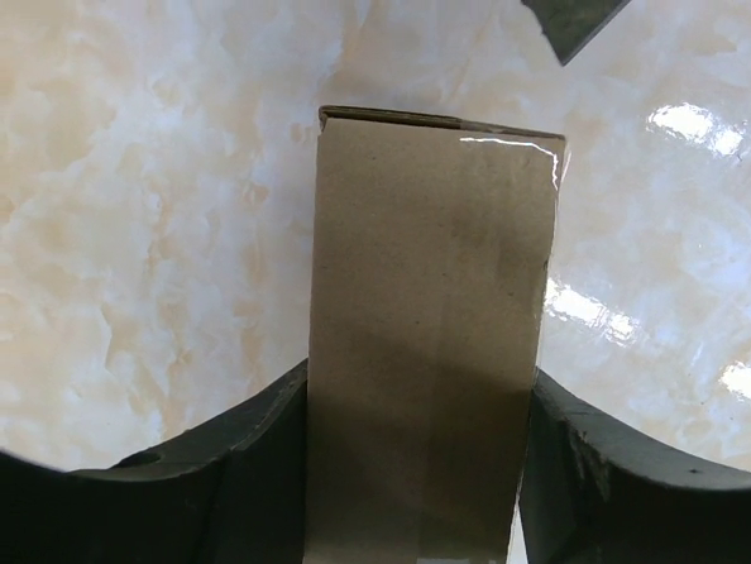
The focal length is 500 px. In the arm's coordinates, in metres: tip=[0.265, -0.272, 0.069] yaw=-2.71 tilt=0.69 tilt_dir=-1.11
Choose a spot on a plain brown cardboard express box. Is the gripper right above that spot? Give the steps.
Plain brown cardboard express box: pixel (436, 242)
Where the gripper would land: (414, 367)
Error right in the image ≈ 0.006 m
Error up in the image ≈ 0.040 m
Image right, in the arm's axes = (cos(yaw), sin(yaw)) = (cos(-2.71), sin(-2.71)) = (-0.908, -0.418)
Image up, in the arm's axes = (-sin(yaw), cos(yaw)) = (0.418, -0.908)
Move = error right · image right + error up · image up = 0.006 · (-0.908, -0.418) + 0.040 · (0.418, -0.908) = (0.011, -0.039) m
Target = tip + move = (0.265, -0.272) + (0.011, -0.039) = (0.276, -0.311) m
Length of the move = √(0.011² + (-0.039)²) = 0.041 m
Lined up (within 0.02 m)? 0.041 ≥ 0.02, so no
